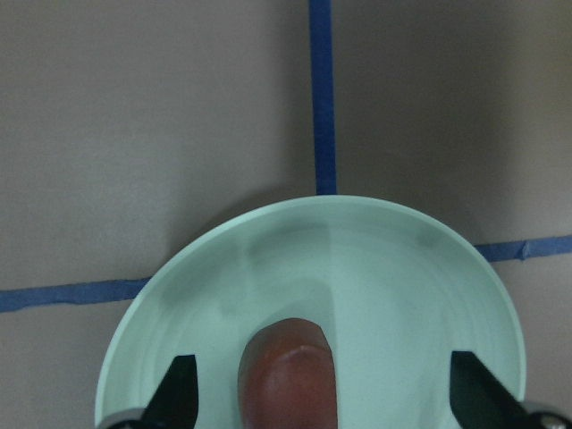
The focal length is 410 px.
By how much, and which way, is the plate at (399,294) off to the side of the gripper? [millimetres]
Looks like 43 millimeters right.
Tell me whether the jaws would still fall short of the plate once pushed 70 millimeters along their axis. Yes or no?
no
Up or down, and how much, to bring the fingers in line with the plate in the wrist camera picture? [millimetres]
Just 13 millimeters up.
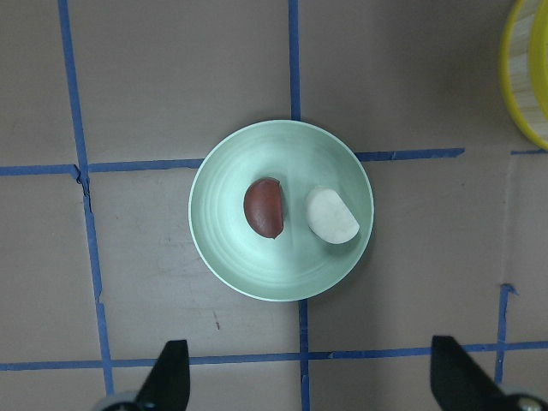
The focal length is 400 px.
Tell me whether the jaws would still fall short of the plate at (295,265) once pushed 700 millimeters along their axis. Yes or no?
no
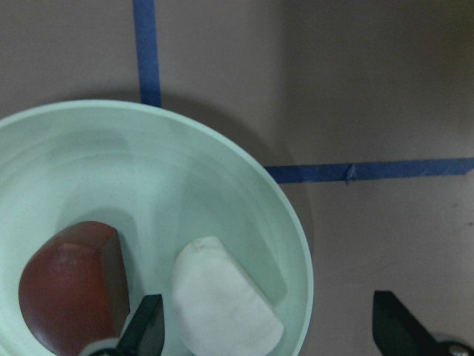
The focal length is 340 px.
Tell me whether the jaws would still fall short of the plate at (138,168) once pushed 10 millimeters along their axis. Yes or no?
yes
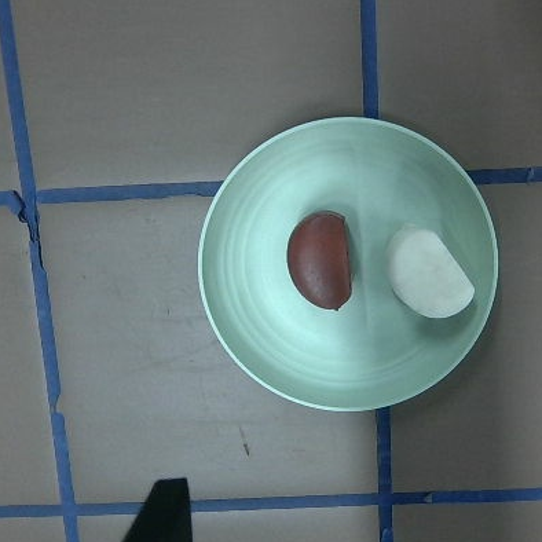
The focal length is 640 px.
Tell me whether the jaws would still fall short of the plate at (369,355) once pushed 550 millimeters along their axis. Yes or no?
no
